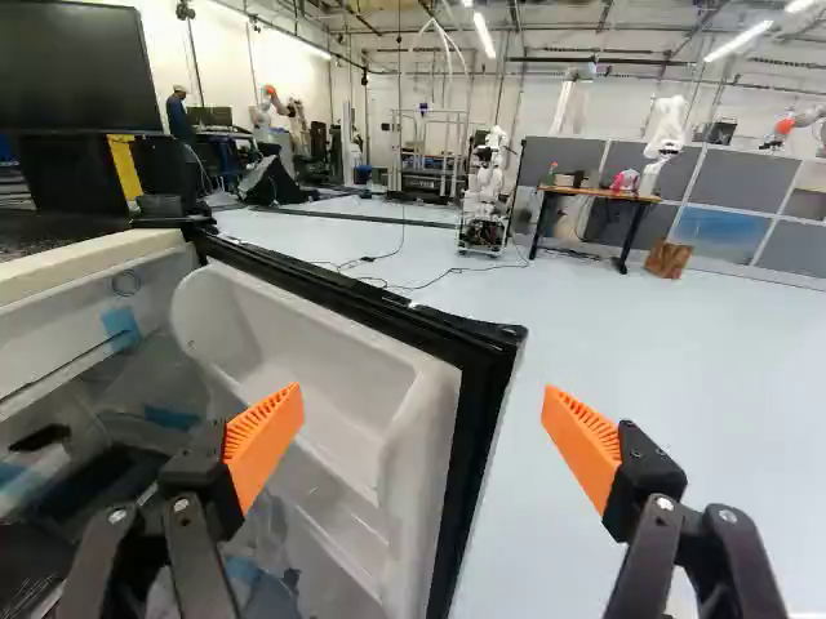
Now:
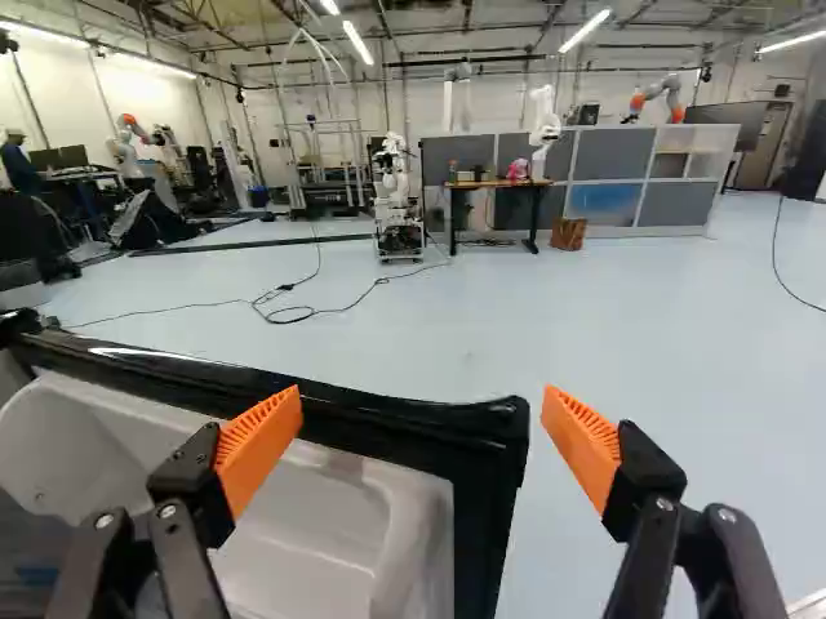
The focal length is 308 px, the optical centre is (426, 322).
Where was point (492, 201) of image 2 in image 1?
[587, 211]
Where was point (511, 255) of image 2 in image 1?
[595, 270]
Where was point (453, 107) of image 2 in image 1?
[568, 108]
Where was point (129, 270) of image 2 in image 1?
[247, 221]
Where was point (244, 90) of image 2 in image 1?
[369, 74]
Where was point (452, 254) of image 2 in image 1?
[531, 258]
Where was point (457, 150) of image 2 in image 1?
[561, 152]
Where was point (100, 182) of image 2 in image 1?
[237, 142]
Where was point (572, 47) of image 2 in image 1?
[720, 57]
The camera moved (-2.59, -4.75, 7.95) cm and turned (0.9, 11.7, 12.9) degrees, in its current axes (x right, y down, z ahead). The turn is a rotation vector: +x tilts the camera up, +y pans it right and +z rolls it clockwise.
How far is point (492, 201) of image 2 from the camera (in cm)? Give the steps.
In image 1: (587, 211)
Lens distortion: small
Corrected for the turn = (587, 211) rotated by (-0.9, -11.7, -12.9) degrees = (488, 200)
Disparity in x = 488 - 492 = -4 px, too small to triangulate
Depth ≈ 358.6 cm
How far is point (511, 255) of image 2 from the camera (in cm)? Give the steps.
In image 1: (595, 270)
Lens distortion: small
Corrected for the turn = (595, 270) rotated by (-0.9, -11.7, -12.9) degrees = (507, 252)
Disparity in x = 507 - 511 = -4 px, too small to triangulate
Depth ≈ 328.6 cm
